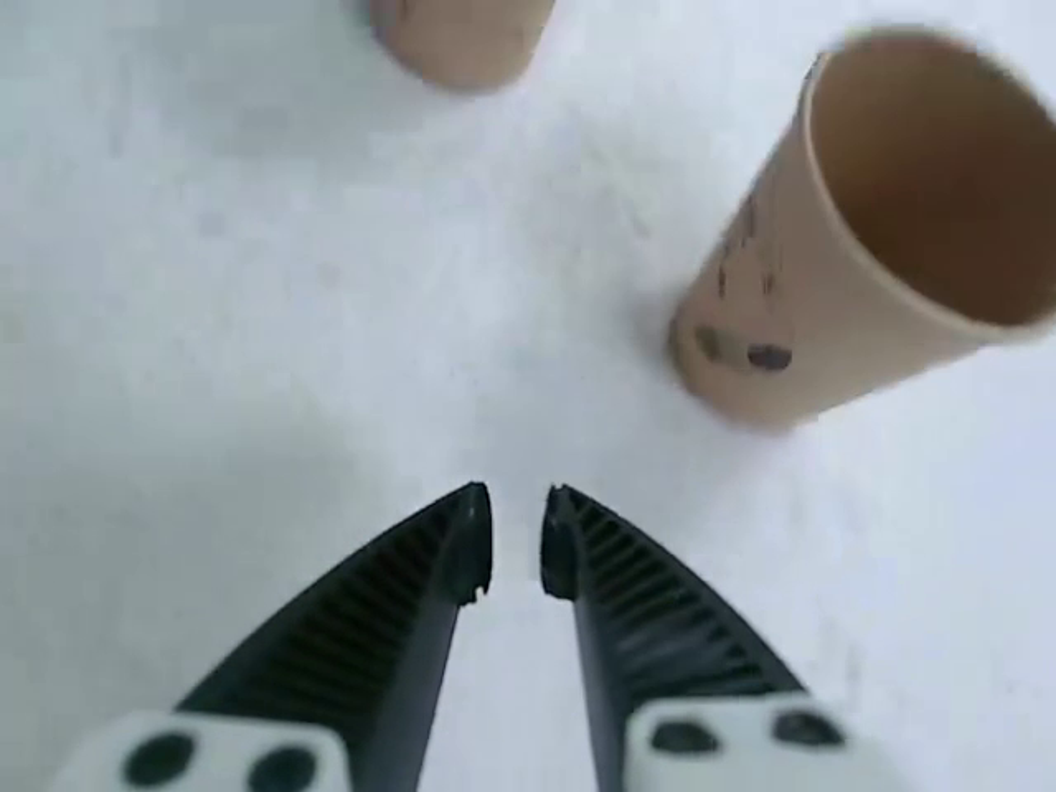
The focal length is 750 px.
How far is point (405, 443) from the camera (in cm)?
19.6
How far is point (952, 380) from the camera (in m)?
0.247
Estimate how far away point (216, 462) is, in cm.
18.3
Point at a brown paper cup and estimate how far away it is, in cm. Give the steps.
Position in the image: (830, 320)
Endpoints: (755, 180), (1036, 334)
Apparent size = √((1036 − 755)² + (334 − 180)²) = 320 px
True size ≈ 6.5 cm
Distance = focal length × true size ÷ apparent size = 750 × 6.5 ÷ 320 = 15.2 cm
